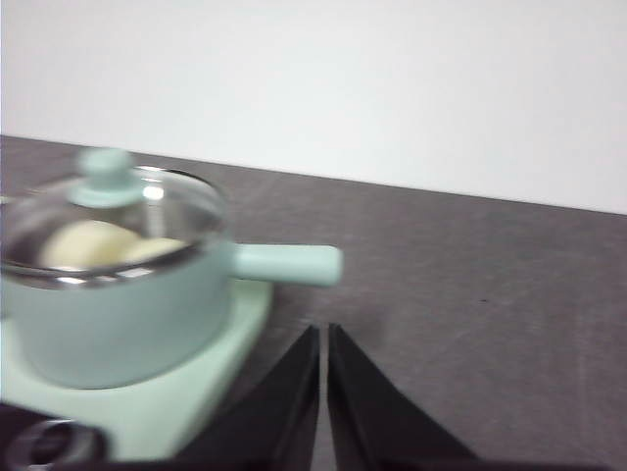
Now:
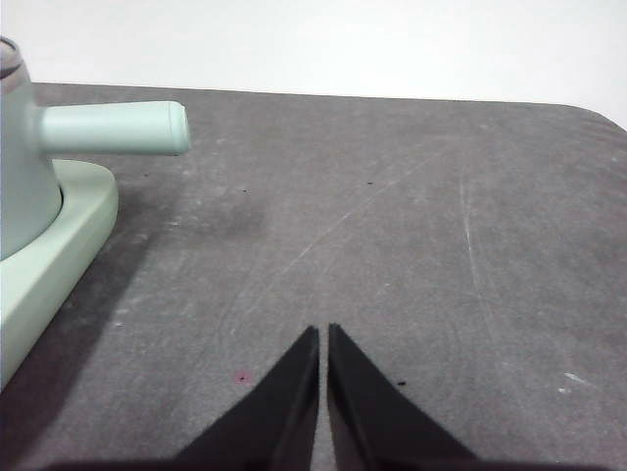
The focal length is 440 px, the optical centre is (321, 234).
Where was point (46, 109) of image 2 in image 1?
[241, 246]
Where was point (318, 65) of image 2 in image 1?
[443, 166]
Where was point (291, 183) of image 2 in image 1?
[409, 291]
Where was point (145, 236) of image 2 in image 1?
[282, 331]
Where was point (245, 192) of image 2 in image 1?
[368, 296]
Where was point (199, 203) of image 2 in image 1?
[328, 302]
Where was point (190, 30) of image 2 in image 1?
[332, 130]
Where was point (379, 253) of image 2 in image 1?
[490, 384]
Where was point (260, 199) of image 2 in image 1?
[380, 305]
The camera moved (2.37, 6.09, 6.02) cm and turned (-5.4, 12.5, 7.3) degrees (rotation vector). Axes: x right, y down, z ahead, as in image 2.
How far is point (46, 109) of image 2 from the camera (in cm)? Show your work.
Match in image 1: (241, 246)
Lens distortion: small
Without the rotation = (241, 246) rotated by (5.4, -12.5, -7.3) degrees = (136, 221)
Parallax in y = 221 - 109 = 112 px
Pixels from centre = 221 - 234 = -13 px
Depth = (focal length * move down - pixels from centre * move ahead) / parallax = (440 * 6.09 - (-13) * 6.02) / 112 = (2679.6 - (-78.26)) / 112 = 2757.86 / 112 = 24.6 cm
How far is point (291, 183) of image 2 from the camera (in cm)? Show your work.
Match in image 1: (409, 291)
Lens distortion: small
Without the rotation = (409, 291) rotated by (5.4, -12.5, -7.3) degrees = (315, 243)
Parallax in y = 243 - 183 = 60 px
Pixels from centre = 243 - 234 = 9 px
Depth = (focal length * move down - pixels from centre * move ahead) / parallax = (440 * 6.09 - 9 * 6.02) / 60 = (2679.6 - 54.18) / 60 = 2625.42 / 60 = 43.8 cm
